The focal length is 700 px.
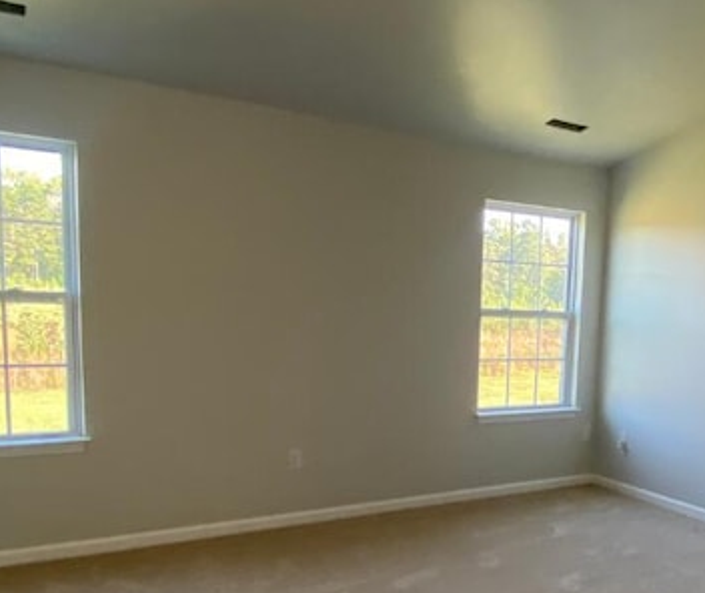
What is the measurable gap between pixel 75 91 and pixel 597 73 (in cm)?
268

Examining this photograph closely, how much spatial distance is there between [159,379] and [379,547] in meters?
1.52

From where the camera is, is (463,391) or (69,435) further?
(463,391)

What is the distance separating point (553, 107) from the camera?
4.14 meters

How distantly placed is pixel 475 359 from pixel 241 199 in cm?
188

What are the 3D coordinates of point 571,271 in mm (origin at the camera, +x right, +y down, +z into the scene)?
(1668, -190, 5146)

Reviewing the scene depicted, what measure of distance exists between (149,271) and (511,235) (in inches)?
96.3

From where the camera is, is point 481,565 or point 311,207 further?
point 311,207

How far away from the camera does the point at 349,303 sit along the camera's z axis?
4.41 metres

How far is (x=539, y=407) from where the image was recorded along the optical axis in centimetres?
504

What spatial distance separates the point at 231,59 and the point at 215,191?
74cm

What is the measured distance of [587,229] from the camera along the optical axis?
16.6 ft

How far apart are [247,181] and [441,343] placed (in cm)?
161

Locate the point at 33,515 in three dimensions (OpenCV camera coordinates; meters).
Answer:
(-1.60, 1.13, 3.77)

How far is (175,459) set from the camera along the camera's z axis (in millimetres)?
4021

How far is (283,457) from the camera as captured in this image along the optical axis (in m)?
4.26

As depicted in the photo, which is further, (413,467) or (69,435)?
(413,467)

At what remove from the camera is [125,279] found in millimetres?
3899

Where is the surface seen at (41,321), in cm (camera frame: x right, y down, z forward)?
(-155, 14, 385)

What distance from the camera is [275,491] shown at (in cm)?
425

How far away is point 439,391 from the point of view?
468 cm
